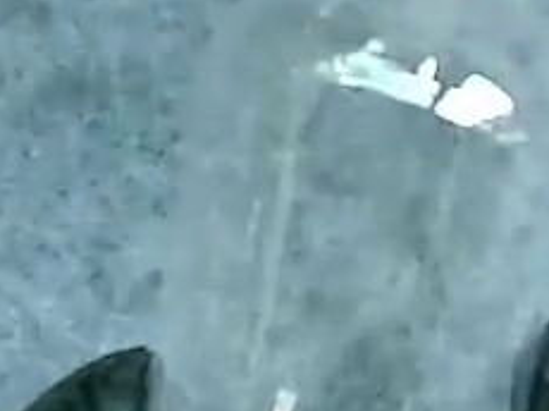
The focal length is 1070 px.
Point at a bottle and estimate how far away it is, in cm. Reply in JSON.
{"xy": [373, 178], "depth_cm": 12.6}
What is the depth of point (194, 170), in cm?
13.0
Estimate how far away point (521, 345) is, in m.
0.131
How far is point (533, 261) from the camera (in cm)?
13.2
